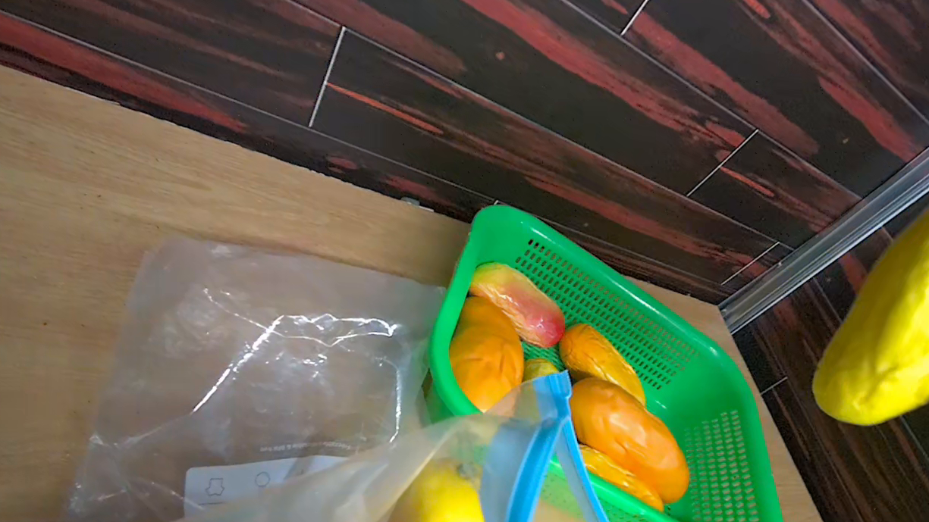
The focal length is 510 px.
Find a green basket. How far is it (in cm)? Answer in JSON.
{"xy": [726, 509], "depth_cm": 51.9}
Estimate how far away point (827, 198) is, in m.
0.73
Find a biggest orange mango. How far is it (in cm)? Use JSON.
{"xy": [615, 423], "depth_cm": 46.0}
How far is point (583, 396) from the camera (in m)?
0.47
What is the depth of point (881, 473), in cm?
68.6
